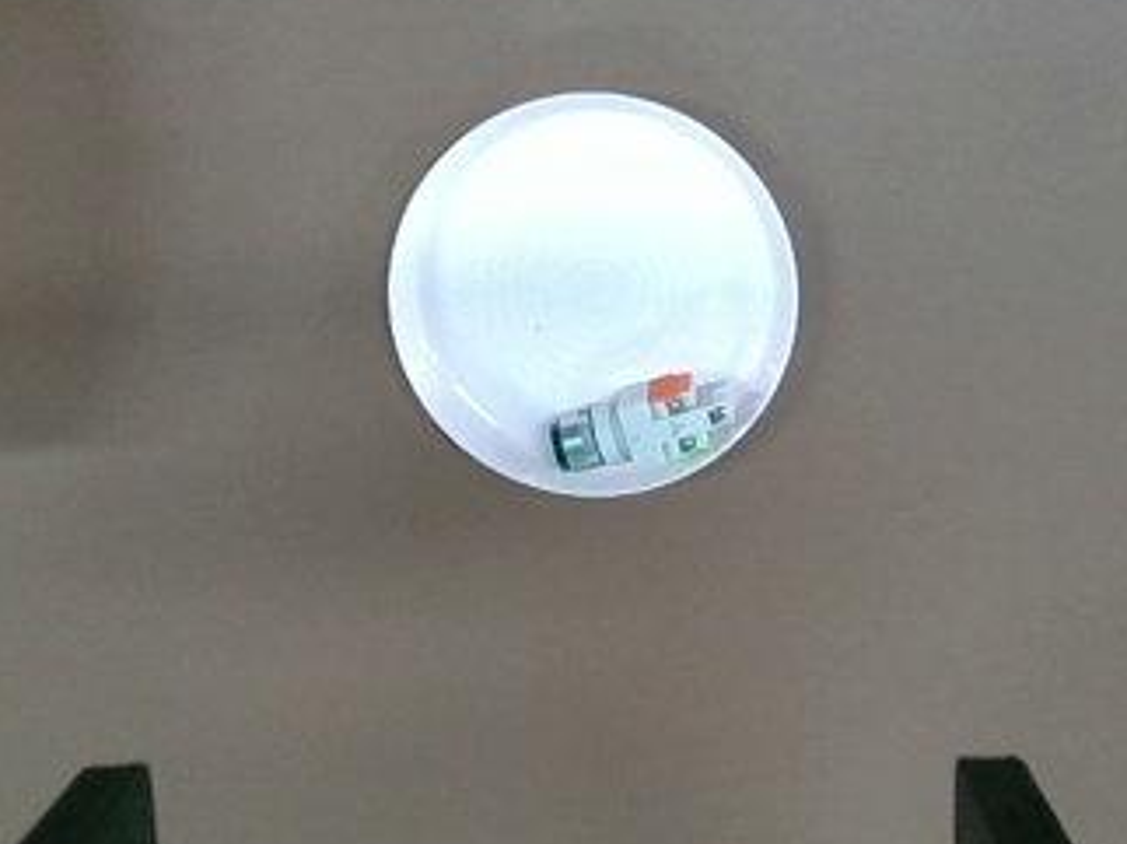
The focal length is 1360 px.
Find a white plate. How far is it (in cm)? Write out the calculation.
Pixel: (568, 267)
Edge pixels: (448, 149), (738, 439)
Apparent span = √((738 - 448)² + (439 - 149)²) = 410 px
Real span ≈ 18.4 cm
Depth = focal length × real span / apparent span = 1360 × 18.4 / 410 = 61.0 cm
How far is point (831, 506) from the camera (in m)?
0.638
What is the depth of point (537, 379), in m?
0.627
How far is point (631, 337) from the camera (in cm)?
62.1
